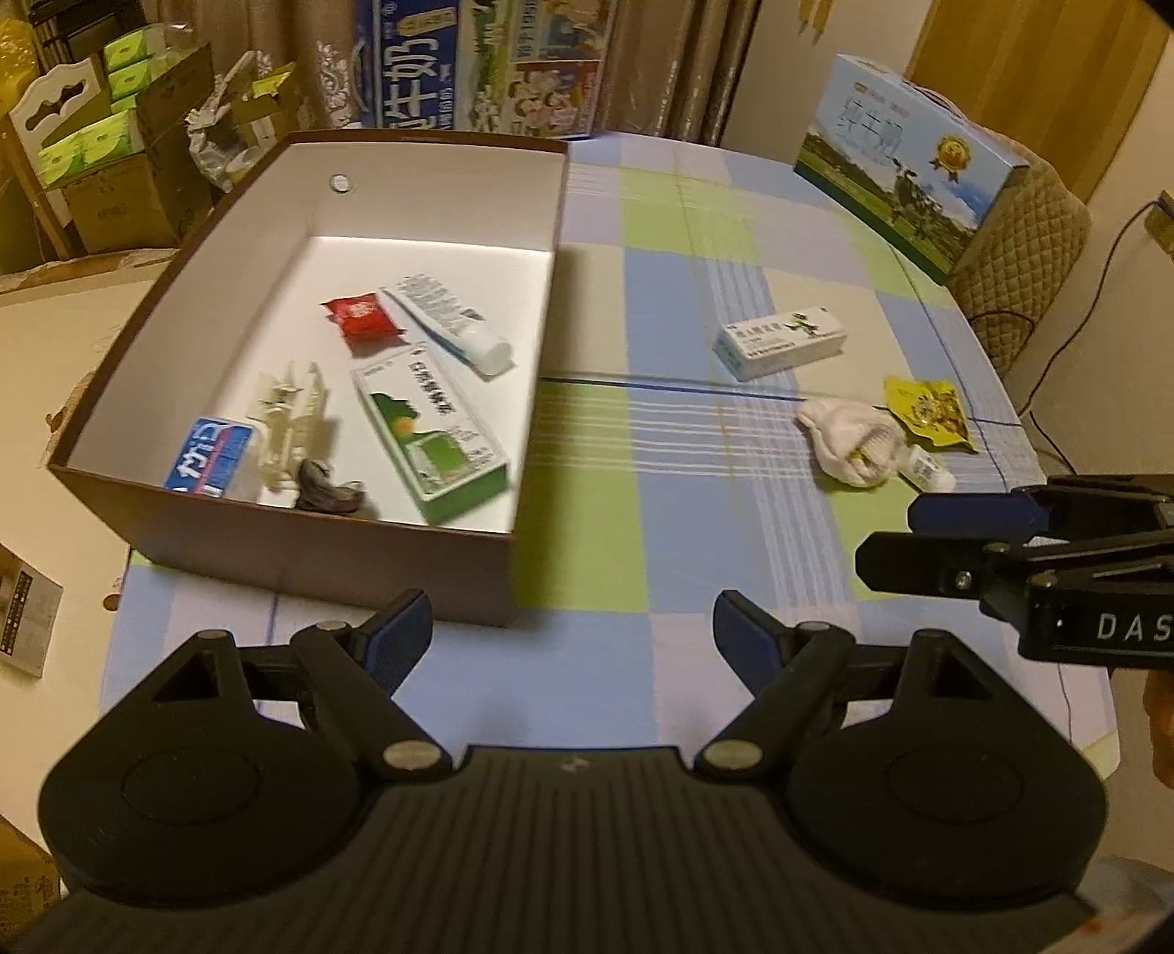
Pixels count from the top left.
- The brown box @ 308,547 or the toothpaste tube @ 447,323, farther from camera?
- The toothpaste tube.
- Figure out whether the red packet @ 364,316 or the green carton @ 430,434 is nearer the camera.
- The green carton.
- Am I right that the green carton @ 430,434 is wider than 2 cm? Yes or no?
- Yes.
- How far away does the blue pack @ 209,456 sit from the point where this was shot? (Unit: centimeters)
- 28.1 cm.
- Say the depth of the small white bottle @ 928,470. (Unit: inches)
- 14.2 in.
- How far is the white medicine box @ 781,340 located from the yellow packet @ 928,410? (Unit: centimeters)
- 16.0 cm.
